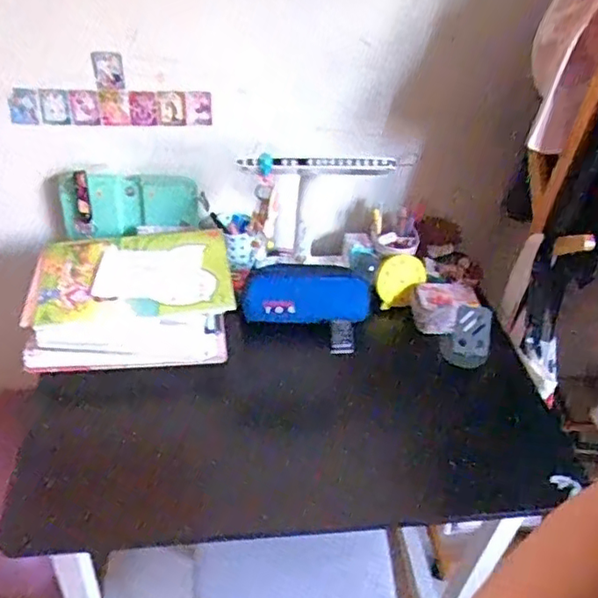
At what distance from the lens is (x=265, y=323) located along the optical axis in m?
1.040

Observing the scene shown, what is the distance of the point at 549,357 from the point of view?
1.132 meters

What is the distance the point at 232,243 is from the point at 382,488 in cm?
52.8

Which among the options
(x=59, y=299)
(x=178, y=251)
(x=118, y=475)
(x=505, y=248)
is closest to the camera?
(x=59, y=299)

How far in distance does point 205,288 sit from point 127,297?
12.2 centimetres

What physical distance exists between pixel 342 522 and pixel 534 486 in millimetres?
351

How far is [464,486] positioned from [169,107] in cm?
80.6

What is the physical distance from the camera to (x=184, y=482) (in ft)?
3.641

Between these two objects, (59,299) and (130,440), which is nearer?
(59,299)

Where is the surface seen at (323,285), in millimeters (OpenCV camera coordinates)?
(46, -25, 1112)

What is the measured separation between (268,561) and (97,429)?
392 millimetres

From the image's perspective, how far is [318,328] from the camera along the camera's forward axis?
107.1 cm

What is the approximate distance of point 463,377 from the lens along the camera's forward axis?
41.44 inches

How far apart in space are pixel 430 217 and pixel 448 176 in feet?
0.491

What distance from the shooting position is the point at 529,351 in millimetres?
1112

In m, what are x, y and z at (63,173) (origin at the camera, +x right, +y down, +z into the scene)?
(-0.393, -0.210, 1.001)

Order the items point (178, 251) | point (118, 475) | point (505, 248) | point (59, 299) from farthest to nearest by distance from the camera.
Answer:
point (505, 248) → point (118, 475) → point (178, 251) → point (59, 299)

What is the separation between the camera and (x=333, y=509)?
110.6 centimetres

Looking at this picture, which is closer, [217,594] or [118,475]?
[217,594]

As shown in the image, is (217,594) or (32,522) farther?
(32,522)

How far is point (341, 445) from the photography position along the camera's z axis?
106.9 centimetres

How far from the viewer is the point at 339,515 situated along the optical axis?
3.653ft

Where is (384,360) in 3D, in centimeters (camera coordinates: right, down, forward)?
(15.3, 11.0, 107.7)
